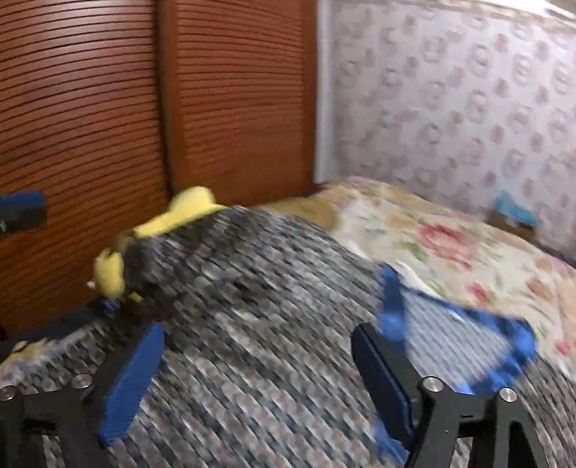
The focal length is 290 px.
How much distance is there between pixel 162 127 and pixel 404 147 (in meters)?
1.648

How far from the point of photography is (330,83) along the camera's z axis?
6.456ft

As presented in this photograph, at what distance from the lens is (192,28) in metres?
0.634

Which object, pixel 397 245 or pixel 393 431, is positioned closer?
pixel 393 431

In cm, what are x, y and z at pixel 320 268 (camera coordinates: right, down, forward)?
(3.7, 3.9, 32.4)

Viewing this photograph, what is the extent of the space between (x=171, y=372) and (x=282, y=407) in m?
0.102

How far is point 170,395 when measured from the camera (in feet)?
0.672

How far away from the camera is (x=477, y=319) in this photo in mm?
296

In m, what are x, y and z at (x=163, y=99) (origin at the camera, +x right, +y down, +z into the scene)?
(-0.327, -0.372, 0.673)

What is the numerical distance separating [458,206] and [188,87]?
1801 mm

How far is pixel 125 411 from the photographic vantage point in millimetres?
67

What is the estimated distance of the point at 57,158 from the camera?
1.671ft

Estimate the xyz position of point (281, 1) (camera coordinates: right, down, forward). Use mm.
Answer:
(3, -880, 830)

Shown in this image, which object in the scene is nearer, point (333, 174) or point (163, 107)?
point (163, 107)

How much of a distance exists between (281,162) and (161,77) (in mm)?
609

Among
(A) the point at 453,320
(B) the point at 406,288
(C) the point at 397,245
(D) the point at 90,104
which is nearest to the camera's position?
(A) the point at 453,320

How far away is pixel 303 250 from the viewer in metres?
0.329

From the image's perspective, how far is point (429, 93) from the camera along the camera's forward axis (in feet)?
5.180

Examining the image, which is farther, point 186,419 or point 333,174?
point 333,174

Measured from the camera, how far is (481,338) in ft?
0.877

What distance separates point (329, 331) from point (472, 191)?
1.873m

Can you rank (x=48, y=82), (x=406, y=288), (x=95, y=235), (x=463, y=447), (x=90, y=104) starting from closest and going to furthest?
1. (x=463, y=447)
2. (x=406, y=288)
3. (x=48, y=82)
4. (x=90, y=104)
5. (x=95, y=235)

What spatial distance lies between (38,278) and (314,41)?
1.335 meters
